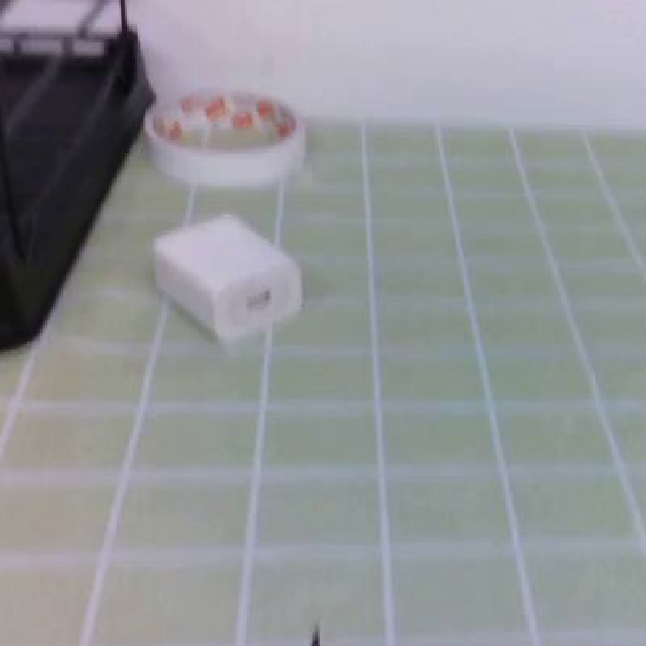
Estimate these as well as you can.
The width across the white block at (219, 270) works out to 2.5 in.
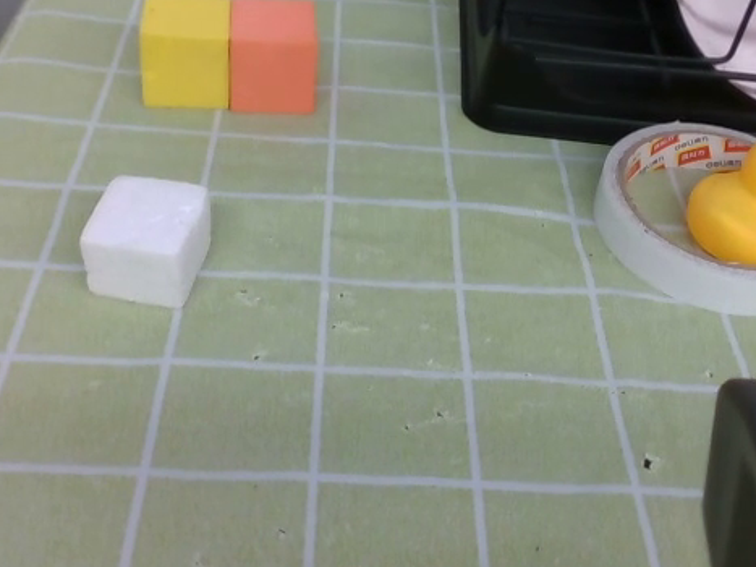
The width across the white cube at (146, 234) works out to 1.5 in.
